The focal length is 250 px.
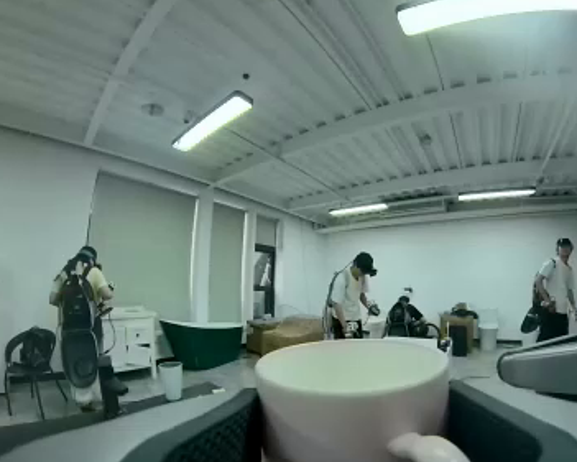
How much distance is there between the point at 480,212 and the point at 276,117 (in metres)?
3.83

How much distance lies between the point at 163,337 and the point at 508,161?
5392 mm

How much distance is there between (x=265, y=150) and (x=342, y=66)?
1.53m

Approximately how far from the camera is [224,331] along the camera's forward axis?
3386 mm

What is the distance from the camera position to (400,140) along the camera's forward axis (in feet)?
9.08

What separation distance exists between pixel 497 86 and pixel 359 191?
2.81m

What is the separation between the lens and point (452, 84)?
174.2 cm

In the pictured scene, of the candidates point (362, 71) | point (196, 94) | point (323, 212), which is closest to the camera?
point (362, 71)

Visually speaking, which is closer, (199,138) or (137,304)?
(199,138)

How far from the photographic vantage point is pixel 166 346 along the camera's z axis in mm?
3228

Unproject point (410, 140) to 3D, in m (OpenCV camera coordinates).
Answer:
(1.404, -1.138, 2.718)

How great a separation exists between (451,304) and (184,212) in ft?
16.68

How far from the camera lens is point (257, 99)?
7.855ft

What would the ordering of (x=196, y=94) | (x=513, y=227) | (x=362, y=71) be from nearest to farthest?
(x=362, y=71)
(x=196, y=94)
(x=513, y=227)

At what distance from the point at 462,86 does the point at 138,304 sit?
448.7cm

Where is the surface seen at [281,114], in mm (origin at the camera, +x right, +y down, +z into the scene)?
(-100, -1234, 2607)

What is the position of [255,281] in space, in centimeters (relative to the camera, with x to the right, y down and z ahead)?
(-69.3, 103.1, 511.2)

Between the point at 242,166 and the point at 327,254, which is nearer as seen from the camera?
the point at 242,166

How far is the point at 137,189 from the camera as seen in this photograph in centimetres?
348.7

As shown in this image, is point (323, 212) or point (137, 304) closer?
point (137, 304)

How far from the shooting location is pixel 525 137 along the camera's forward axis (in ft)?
6.63

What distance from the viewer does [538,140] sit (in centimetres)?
196.9

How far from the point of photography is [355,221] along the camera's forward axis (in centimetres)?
572.1
